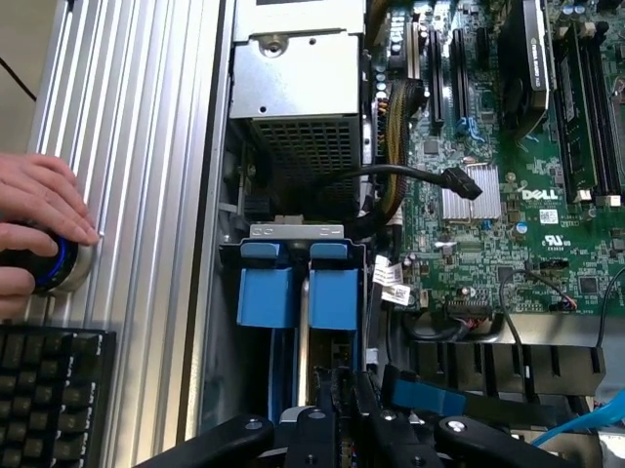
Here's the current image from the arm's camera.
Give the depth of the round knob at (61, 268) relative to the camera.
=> About 33.9cm.
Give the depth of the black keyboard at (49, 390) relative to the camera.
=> About 30.6cm.
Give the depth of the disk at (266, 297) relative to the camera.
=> About 17.5cm.
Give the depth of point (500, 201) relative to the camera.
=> About 30.0cm.
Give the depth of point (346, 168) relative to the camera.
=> About 23.9cm.
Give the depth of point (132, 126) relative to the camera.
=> About 39.6cm.
